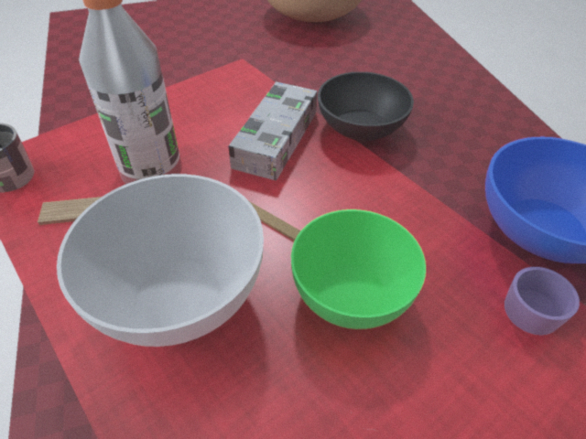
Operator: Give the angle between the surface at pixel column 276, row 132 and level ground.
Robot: Roughly 0°
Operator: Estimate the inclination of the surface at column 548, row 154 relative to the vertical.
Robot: Roughly 14°
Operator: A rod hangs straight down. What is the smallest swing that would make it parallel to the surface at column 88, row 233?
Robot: Roughly 11°
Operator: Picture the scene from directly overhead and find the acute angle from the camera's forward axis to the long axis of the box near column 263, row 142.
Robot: Roughly 20°
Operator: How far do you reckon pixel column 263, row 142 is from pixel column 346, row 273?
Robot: Roughly 16.7 cm
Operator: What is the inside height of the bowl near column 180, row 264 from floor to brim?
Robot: Roughly 6.8 cm
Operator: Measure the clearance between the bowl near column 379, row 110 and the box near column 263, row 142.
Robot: Roughly 0.6 cm
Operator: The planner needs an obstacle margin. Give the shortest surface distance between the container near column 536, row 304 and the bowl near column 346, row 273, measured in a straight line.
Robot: Roughly 7.5 cm
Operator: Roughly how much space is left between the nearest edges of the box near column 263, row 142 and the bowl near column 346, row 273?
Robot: Roughly 10.2 cm
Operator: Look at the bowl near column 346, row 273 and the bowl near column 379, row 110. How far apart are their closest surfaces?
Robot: Roughly 13.0 cm
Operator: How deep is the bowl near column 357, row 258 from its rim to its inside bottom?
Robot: Roughly 4.7 cm
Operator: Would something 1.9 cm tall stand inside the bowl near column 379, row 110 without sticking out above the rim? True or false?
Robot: True
